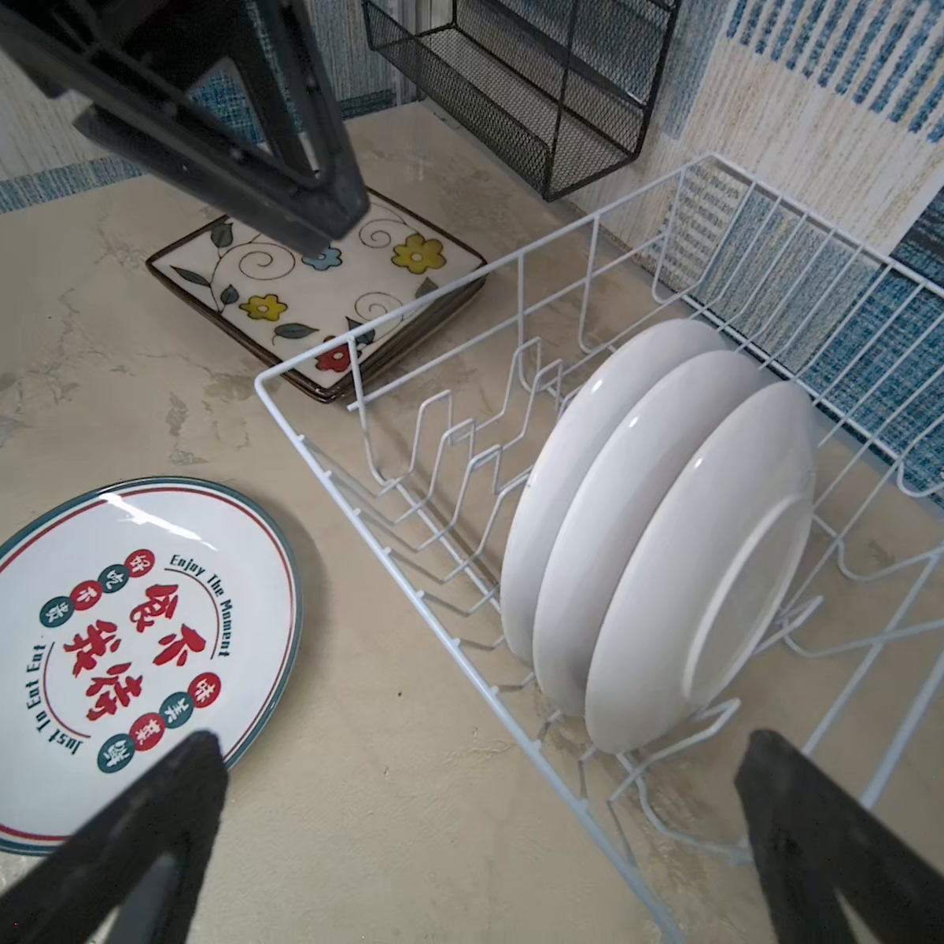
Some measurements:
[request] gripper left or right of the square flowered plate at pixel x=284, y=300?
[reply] Right.
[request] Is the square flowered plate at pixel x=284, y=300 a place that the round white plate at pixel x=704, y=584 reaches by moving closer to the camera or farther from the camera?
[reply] Farther.
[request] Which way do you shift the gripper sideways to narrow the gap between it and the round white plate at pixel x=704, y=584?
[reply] Right.
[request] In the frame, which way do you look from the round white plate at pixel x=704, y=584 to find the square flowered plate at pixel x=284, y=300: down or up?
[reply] Up.
